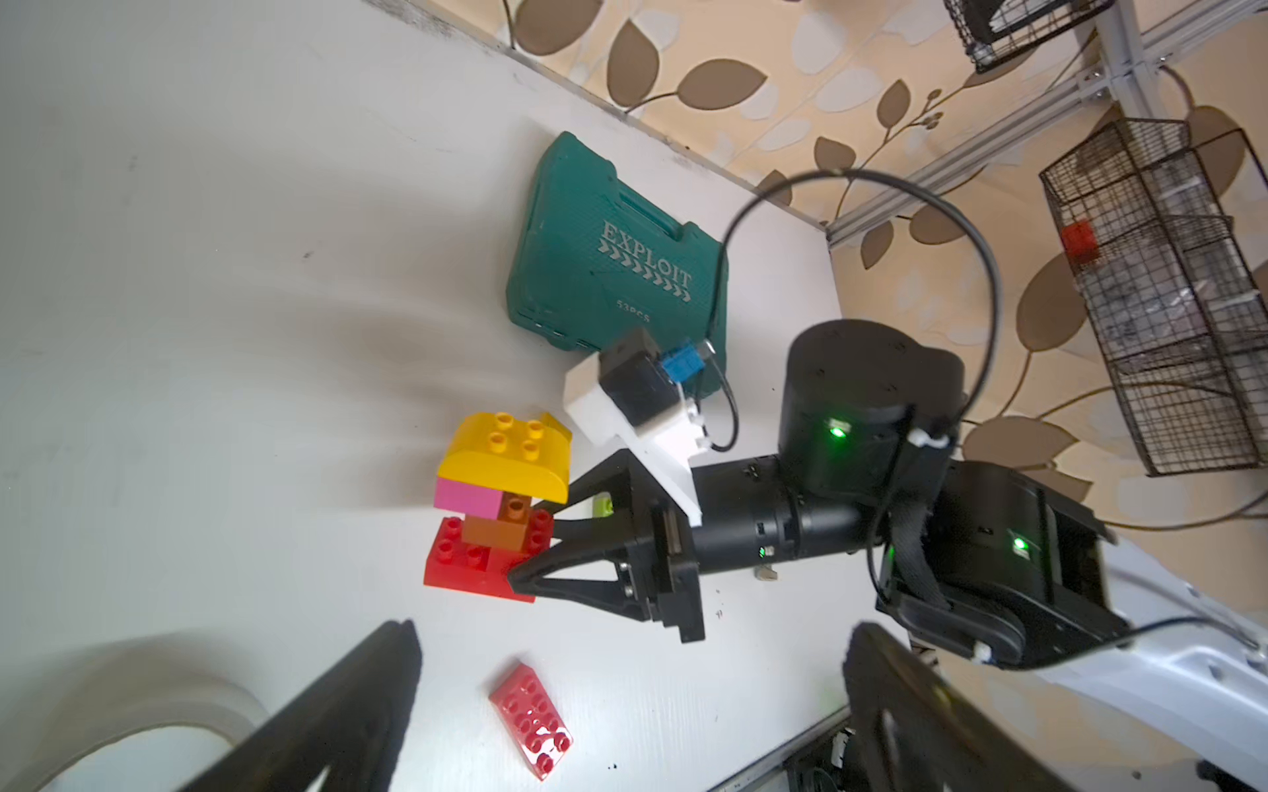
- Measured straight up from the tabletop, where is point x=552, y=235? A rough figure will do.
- 2 inches
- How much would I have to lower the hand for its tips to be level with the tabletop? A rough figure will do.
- 11 inches
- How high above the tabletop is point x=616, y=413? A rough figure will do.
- 7 inches
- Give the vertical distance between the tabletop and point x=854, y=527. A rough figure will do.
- 9 inches
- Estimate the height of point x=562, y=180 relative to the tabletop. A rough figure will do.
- 2 inches
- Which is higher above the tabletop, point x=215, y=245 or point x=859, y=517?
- Point x=859, y=517
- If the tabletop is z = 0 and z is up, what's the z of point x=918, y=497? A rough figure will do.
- 10 inches
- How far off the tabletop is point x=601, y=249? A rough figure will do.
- 2 inches
